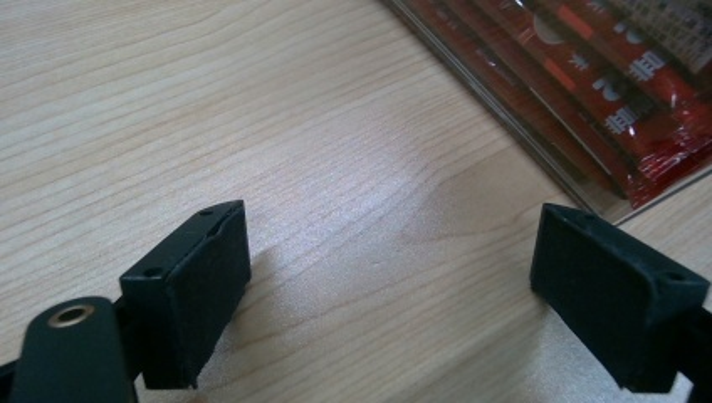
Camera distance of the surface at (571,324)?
9.0cm

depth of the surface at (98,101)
15.6cm

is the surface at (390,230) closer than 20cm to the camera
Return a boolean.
True

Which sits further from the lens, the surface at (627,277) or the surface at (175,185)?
The surface at (175,185)

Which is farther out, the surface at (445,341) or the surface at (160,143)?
The surface at (160,143)

